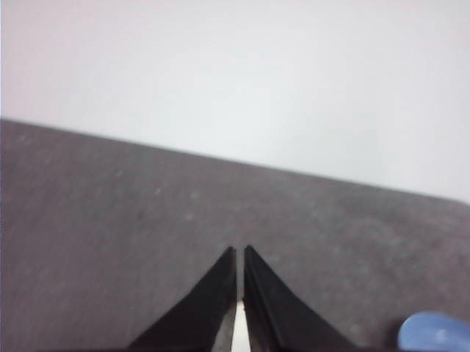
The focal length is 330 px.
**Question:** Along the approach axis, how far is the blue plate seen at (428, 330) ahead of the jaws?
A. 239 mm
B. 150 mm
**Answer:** A

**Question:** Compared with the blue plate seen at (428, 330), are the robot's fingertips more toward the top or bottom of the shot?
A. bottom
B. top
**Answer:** B

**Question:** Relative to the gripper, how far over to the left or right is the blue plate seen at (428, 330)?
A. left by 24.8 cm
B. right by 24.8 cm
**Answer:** B

